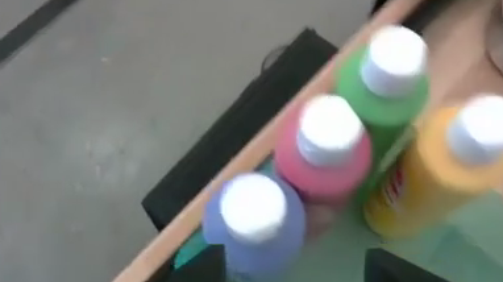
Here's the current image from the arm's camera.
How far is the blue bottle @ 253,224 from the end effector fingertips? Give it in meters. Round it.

0.07 m.

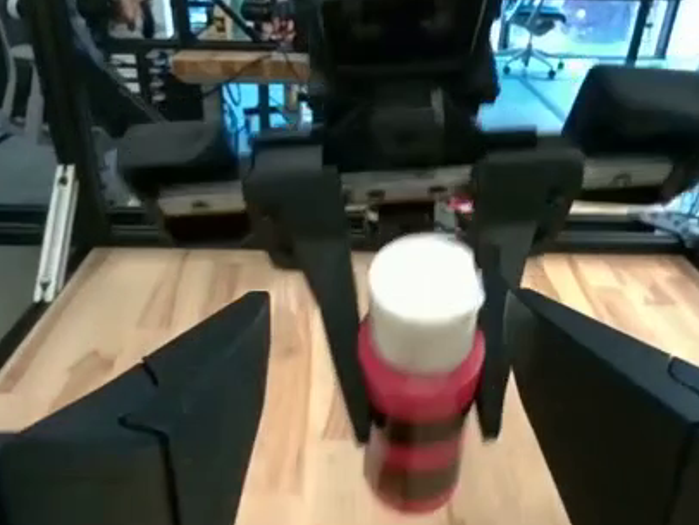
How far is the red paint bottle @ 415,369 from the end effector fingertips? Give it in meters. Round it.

0.03 m.

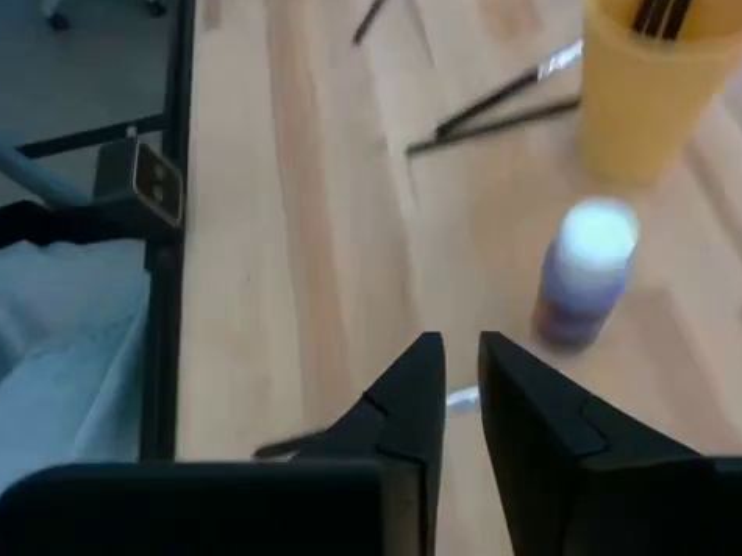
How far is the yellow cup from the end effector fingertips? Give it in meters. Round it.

0.19 m.

